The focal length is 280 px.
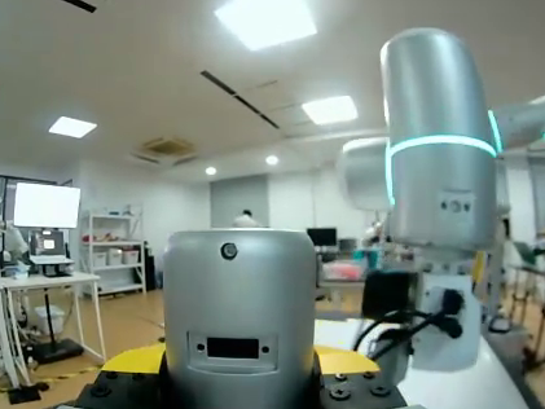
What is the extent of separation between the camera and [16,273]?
1.25 meters

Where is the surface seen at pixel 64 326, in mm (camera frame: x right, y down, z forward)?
(-2351, 1354, 2215)

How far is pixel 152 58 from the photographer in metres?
2.10

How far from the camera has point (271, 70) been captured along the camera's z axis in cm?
250.5

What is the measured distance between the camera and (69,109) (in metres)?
2.54

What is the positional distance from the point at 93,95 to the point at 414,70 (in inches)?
128.92

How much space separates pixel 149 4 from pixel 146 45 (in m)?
0.50

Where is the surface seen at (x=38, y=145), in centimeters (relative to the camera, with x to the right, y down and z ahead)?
(-378.5, -109.8, 321.5)

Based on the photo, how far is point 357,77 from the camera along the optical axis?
259.0 centimetres

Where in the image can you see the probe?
[238, 375]

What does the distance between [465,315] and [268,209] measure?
570.5 centimetres

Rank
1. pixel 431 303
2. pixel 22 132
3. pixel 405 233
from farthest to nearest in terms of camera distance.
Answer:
1. pixel 22 132
2. pixel 405 233
3. pixel 431 303

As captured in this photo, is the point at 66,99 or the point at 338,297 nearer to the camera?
the point at 338,297

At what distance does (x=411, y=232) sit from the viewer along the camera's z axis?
0.594ft

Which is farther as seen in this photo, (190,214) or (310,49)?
(190,214)

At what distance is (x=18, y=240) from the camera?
6.061 ft

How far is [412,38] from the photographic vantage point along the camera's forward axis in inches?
7.04

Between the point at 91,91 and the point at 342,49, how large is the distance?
2.60 metres
